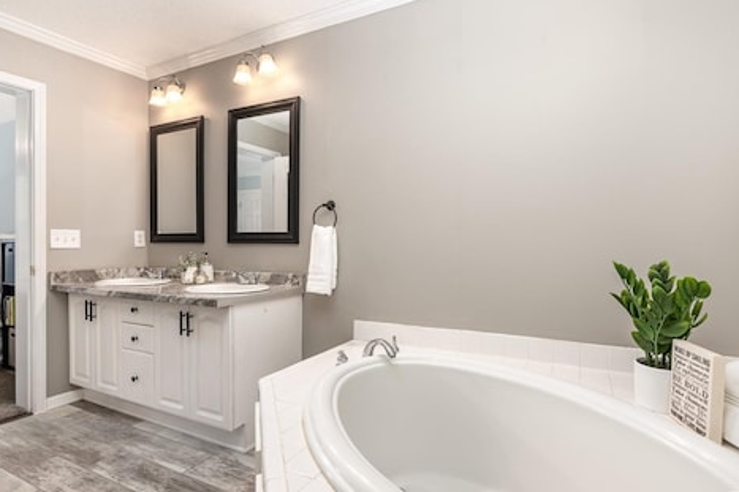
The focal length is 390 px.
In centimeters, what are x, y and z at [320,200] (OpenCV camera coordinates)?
(-27, -26, 224)

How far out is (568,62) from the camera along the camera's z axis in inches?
63.6

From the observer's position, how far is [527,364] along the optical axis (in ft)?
5.23

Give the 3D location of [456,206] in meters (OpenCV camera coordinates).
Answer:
(0.43, -0.19, 1.86)

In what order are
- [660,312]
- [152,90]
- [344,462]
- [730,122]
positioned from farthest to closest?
[152,90], [730,122], [660,312], [344,462]

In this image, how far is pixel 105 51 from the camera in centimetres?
273

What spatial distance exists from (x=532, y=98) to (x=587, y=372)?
1.17m

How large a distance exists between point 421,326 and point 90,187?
2413mm

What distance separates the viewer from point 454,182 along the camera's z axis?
6.09 feet

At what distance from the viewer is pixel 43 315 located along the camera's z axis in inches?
98.4

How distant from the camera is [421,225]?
6.37 ft

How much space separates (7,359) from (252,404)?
288cm

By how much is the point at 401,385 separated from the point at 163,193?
2.35 meters

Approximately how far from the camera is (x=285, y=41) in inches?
93.6

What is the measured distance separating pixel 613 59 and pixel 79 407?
3482 mm

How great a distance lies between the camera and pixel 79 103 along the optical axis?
266cm

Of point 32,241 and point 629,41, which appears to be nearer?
point 629,41

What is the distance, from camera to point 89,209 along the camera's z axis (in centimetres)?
271

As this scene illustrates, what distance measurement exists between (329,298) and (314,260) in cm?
24

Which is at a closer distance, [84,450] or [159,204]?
[84,450]

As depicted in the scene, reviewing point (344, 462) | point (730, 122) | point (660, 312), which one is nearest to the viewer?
point (344, 462)

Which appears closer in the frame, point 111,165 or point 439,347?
point 439,347

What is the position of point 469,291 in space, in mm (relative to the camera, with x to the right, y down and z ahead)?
(482, 219, 1831)
